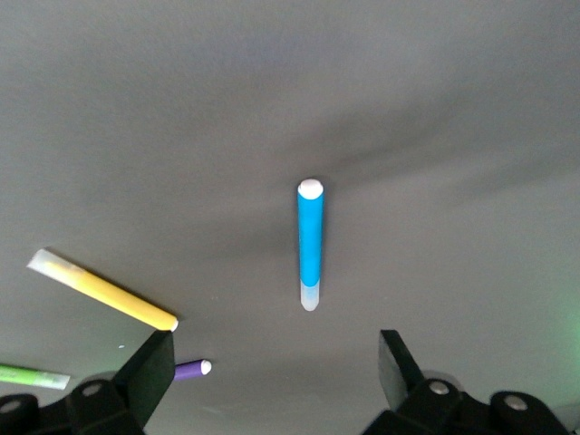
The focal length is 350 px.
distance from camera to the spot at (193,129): 0.191 metres.
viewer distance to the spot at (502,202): 0.231 metres.
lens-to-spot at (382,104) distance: 0.182 metres.
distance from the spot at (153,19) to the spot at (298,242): 0.162 metres.
